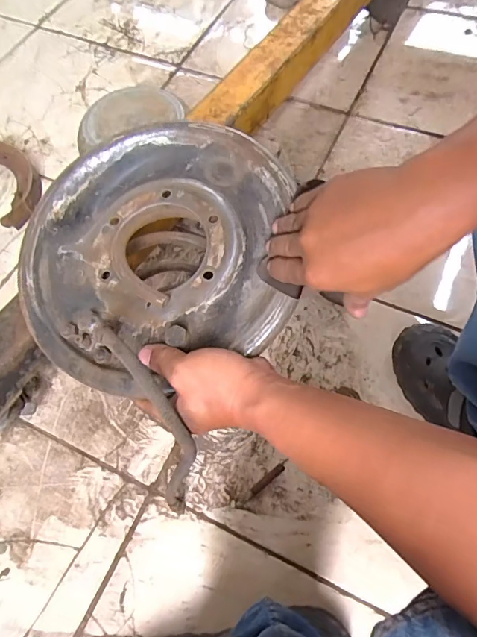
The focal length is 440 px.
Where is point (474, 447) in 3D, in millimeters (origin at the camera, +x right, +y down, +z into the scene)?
(128, 70, 237)

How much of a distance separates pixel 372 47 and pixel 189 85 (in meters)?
0.422

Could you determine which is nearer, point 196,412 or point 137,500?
point 196,412

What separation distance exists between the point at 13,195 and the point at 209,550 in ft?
2.205

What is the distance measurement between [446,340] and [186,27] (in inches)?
35.87

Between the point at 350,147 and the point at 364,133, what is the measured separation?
0.168 feet

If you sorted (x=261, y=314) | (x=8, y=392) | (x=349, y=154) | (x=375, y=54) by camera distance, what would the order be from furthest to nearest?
(x=375, y=54) → (x=349, y=154) → (x=8, y=392) → (x=261, y=314)

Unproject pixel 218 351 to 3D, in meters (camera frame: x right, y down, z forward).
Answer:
(-0.016, 0.025, 0.335)

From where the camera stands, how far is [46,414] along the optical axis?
63.6 centimetres

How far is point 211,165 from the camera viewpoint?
0.438m

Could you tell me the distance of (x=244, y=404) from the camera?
0.316m

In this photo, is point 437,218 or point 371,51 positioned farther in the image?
point 371,51

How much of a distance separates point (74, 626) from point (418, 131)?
987mm

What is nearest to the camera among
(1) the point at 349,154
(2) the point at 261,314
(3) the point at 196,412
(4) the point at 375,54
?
(3) the point at 196,412

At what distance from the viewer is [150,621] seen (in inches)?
20.60

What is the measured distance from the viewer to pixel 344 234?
0.887ft

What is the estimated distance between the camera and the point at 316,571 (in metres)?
0.543

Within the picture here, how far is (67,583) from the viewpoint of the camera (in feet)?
1.775

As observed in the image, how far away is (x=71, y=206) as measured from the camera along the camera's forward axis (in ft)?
1.438

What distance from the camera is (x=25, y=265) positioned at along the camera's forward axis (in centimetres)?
41.1

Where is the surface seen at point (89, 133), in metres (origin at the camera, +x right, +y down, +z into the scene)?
(-0.241, -0.297, 0.703)

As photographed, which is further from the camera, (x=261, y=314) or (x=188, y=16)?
(x=188, y=16)

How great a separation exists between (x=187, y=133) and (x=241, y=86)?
32.9 centimetres
